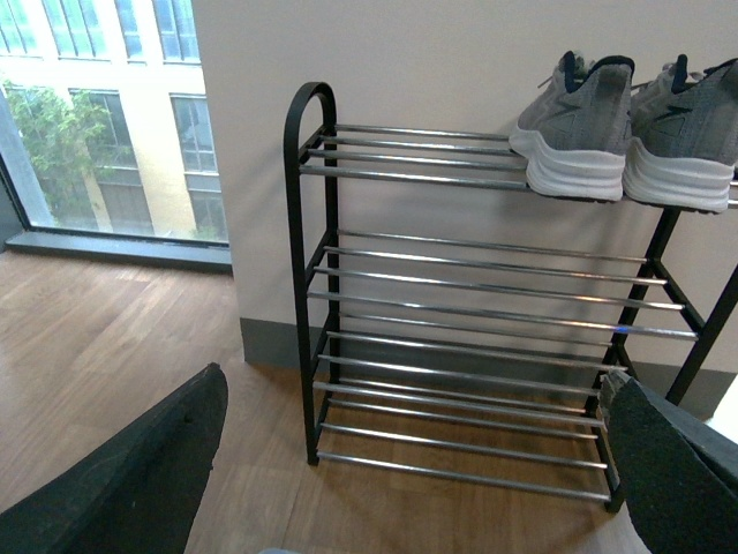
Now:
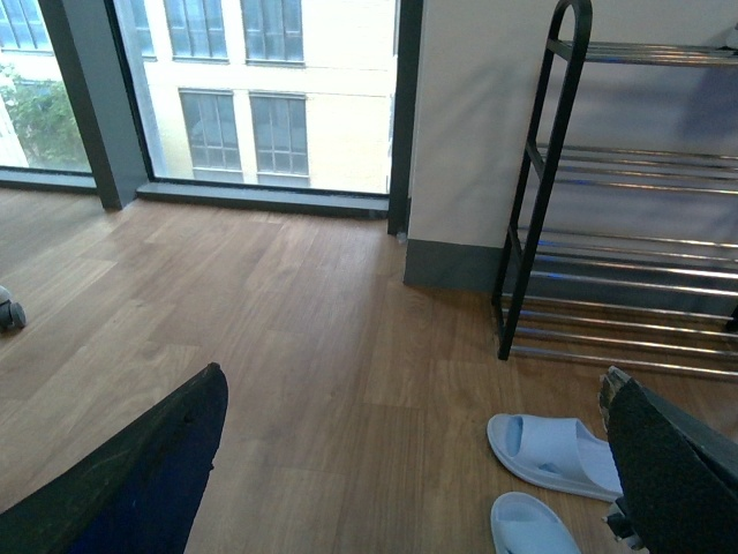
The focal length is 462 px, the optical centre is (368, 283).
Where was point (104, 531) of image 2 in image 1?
on the gripper
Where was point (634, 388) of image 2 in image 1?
on the gripper
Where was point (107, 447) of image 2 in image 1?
on the gripper
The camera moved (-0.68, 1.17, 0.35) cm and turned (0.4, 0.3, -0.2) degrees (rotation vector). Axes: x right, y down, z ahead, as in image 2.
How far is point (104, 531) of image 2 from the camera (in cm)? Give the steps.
Same point in image 1: it moves with the camera, so can't triangulate
Estimated depth ≈ 6.0 cm
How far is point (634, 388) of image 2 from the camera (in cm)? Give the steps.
Same point in image 1: it moves with the camera, so can't triangulate
Estimated depth ≈ 8.9 cm
